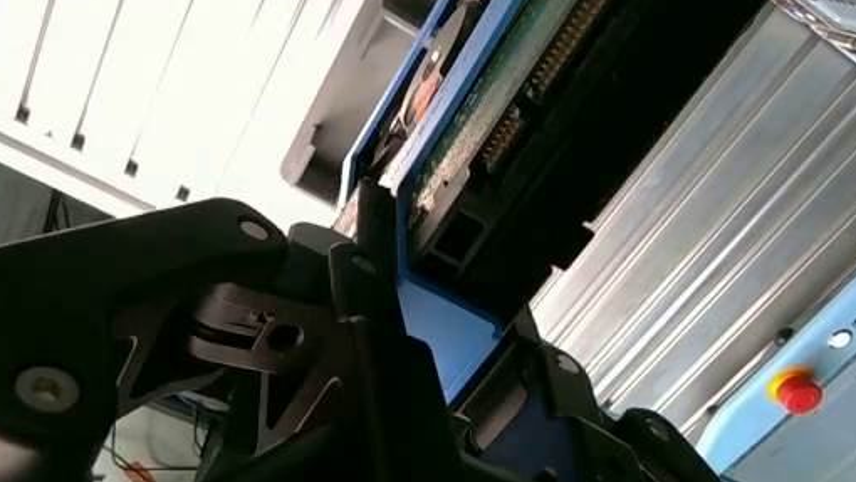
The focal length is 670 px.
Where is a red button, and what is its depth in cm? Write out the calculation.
Location: (799, 393)
Endpoints: (784, 380), (813, 408)
Size in pixels = √((813 − 784)² + (408 − 380)²) = 40 px
True size ≈ 3.2 cm
Depth = focal length × true size ÷ size in pixels = 670 × 3.2 ÷ 40 = 53.6 cm
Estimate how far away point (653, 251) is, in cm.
50.5
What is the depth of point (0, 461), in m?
0.065
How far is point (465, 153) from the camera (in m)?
0.128
